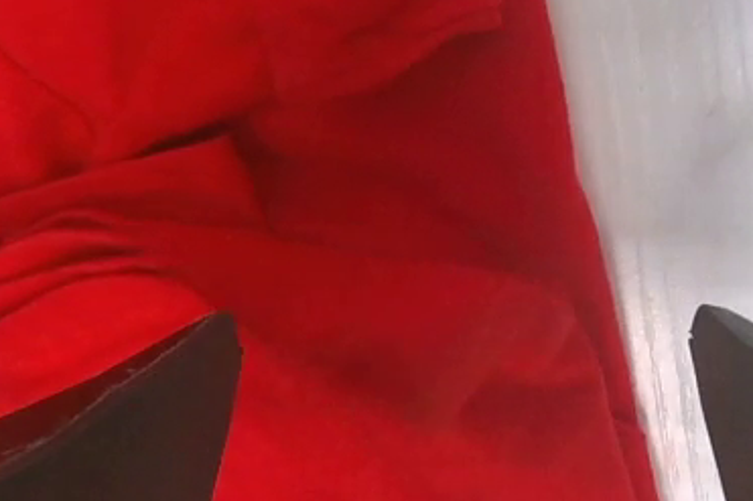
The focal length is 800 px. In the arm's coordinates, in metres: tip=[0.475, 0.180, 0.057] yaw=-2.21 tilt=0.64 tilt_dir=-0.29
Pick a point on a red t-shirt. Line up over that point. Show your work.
Red t-shirt: at (224, 142)
Going straight down, the gripper lands at: (511, 251)
Offset right in the picture ≈ -0.071 m
Offset up in the picture ≈ 0.026 m
Picture right, in the arm's axes = (cos(yaw), sin(yaw)) = (cos(-2.21), sin(-2.21)) = (-0.597, -0.803)
Picture up, in the arm's axes = (-sin(yaw), cos(yaw)) = (0.803, -0.597)
Move = offset right × picture right + offset up × picture up = -0.071 × (-0.597, -0.803) + 0.026 × (0.803, -0.597) = (0.063, 0.041) m
Goal = tip + move = (0.475, 0.180) + (0.063, 0.041) = (0.538, 0.221) m
Length of the move = √(0.063² + 0.041²) = 0.075 m
Lined up before the move (within 0.02 m)? 0.075 ≥ 0.02, so no
